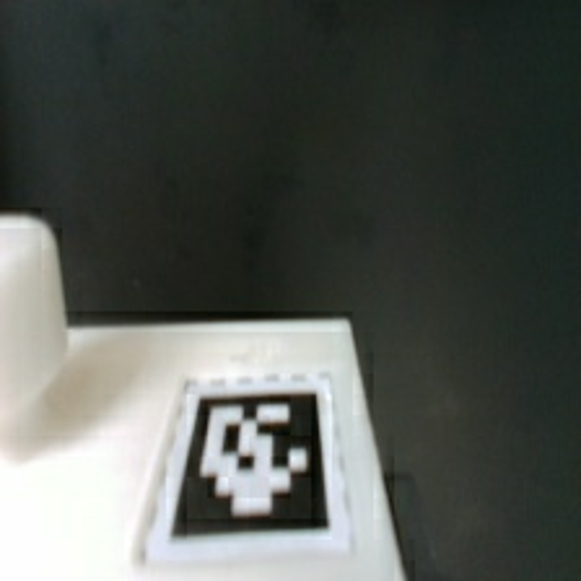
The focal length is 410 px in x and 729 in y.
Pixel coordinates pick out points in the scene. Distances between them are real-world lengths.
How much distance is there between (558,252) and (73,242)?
157mm

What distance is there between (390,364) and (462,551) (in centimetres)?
5.2

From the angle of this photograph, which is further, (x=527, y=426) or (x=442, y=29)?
(x=527, y=426)

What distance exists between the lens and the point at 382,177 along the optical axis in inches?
5.07

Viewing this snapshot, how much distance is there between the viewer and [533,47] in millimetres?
122

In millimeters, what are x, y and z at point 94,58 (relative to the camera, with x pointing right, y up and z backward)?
(-60, 38, -123)

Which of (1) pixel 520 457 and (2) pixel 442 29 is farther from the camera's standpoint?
(1) pixel 520 457

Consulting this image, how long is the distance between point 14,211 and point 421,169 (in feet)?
0.42

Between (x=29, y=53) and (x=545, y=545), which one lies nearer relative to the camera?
(x=29, y=53)

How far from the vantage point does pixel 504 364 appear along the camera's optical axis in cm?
14.0

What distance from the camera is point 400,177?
0.423 feet

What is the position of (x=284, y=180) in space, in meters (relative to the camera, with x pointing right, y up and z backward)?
(-0.003, 0.019, -0.129)

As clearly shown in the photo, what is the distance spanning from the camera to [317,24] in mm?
121

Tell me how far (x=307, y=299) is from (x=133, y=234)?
0.06 meters

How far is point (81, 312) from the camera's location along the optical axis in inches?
5.40

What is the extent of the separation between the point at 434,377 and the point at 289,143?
0.07m

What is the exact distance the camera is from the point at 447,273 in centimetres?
13.5

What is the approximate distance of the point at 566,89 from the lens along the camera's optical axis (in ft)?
0.41

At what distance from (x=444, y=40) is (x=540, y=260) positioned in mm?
52

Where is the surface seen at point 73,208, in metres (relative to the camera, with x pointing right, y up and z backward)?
(-0.070, 0.014, -0.131)

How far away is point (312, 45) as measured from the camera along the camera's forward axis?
122mm
